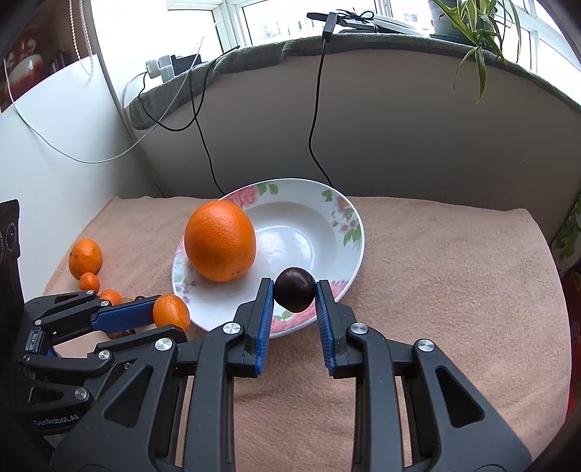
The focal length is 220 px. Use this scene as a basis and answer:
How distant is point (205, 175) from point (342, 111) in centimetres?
32.8

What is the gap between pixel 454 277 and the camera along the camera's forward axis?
0.16 m

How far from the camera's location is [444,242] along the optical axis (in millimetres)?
184

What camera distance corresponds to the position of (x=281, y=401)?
0.12m

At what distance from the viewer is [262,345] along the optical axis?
0.241ft

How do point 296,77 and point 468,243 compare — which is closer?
point 468,243

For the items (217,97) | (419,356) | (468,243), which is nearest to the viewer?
(419,356)

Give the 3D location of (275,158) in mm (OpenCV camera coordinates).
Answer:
(-31, -129, 396)

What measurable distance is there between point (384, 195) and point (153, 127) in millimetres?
528

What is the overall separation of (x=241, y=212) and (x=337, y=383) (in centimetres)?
15.8

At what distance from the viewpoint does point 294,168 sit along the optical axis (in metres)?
0.40

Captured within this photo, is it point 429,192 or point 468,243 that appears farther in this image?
point 429,192

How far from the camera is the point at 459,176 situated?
31.1cm

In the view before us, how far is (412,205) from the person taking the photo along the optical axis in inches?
8.95

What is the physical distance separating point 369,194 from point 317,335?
0.31 m

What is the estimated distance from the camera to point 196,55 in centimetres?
34.6

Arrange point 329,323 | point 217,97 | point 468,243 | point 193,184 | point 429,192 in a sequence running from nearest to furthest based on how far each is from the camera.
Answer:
point 329,323
point 468,243
point 217,97
point 429,192
point 193,184

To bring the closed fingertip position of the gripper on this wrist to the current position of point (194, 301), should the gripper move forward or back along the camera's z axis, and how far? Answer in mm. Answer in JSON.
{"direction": "forward", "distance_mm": 39}

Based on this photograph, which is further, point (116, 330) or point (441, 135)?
point (441, 135)

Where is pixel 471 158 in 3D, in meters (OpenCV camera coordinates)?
(0.311, -0.122, 0.280)

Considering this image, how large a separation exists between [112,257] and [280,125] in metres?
0.36

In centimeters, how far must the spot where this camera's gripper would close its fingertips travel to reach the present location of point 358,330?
5.8

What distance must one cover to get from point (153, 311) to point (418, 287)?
19.9 centimetres

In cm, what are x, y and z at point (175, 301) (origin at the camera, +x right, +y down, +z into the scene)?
(-7.0, 4.3, 11.7)

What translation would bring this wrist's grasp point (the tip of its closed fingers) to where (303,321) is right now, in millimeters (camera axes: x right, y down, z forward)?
(6, 23, 5)

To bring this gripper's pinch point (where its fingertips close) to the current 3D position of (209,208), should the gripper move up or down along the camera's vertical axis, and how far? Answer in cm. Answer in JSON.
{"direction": "up", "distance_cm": 5.4}

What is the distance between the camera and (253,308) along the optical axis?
0.306 feet
